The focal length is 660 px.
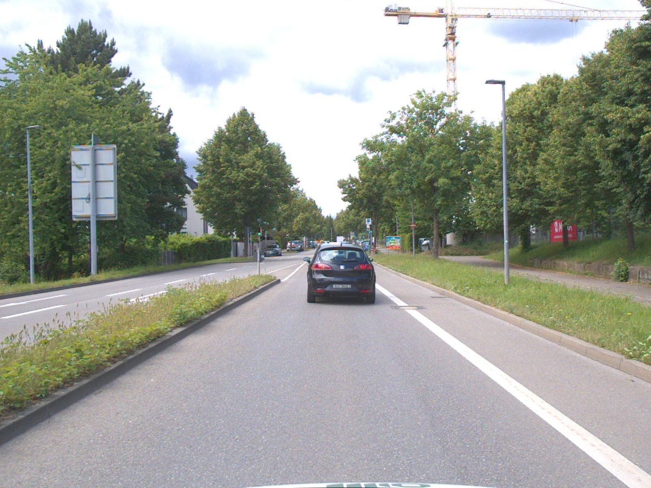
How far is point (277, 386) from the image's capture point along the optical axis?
7118 millimetres

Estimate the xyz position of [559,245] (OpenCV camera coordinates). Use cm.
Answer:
(1532, 9, 4256)

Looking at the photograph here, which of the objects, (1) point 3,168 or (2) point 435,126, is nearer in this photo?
(1) point 3,168

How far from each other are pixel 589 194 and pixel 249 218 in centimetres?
3696

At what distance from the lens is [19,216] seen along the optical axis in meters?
34.2

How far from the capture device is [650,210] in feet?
72.8

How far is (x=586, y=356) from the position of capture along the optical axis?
8947mm

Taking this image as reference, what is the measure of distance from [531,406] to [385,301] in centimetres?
1113

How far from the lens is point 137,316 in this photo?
9.21 metres

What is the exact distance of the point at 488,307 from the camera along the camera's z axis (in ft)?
47.5

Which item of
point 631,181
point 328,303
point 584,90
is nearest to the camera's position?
point 328,303

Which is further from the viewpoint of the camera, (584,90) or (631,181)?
(584,90)

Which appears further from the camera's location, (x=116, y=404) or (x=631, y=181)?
(x=631, y=181)

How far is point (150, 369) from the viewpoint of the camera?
793cm

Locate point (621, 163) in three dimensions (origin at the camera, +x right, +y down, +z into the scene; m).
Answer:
(9.92, -2.57, 21.69)

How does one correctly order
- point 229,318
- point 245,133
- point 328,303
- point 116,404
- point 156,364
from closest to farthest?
point 116,404
point 156,364
point 229,318
point 328,303
point 245,133

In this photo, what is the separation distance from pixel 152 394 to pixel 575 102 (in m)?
26.4

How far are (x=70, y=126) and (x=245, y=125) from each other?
25.0m

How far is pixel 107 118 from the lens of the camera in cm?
3747

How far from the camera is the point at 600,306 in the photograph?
40.0 feet

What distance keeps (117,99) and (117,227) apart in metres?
9.51

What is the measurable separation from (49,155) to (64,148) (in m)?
1.08

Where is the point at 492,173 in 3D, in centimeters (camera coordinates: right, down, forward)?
(1000, -403, 3891)
